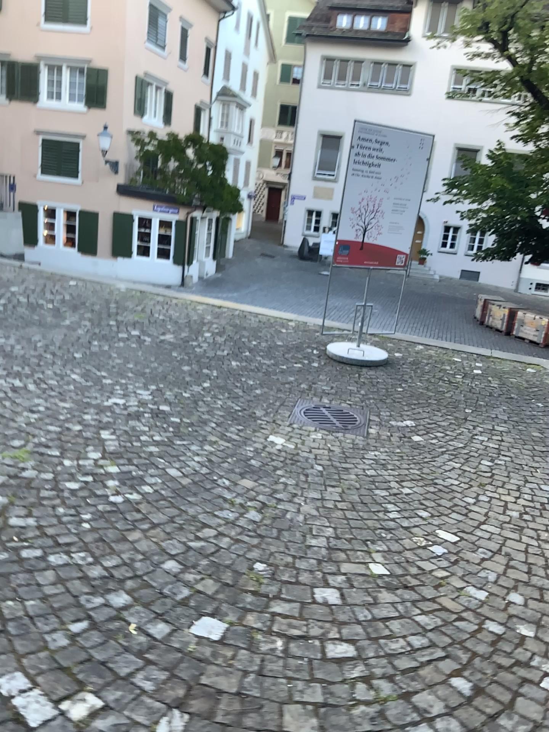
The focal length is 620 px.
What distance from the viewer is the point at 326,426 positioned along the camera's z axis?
14.1 ft

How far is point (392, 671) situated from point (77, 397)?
9.32 ft

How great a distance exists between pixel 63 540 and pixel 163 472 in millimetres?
826

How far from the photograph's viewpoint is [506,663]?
1.99 metres

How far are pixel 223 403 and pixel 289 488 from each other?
4.57ft

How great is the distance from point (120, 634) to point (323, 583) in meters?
0.79

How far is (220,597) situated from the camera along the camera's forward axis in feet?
7.05

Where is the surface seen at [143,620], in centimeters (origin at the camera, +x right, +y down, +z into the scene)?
(-42, 84, 196)

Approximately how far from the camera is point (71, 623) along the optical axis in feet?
6.20

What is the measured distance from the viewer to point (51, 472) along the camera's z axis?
291 cm

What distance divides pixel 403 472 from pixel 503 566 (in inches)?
41.1

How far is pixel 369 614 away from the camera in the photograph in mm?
2156

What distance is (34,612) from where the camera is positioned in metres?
1.91

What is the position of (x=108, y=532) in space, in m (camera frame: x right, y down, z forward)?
(-0.66, 0.69, 2.46)

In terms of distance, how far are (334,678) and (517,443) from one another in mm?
2970

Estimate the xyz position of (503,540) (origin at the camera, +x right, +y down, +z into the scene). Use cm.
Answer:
(107, 85, 287)

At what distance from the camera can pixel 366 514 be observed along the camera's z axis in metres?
2.98

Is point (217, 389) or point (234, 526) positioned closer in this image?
point (234, 526)

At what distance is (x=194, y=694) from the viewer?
170cm
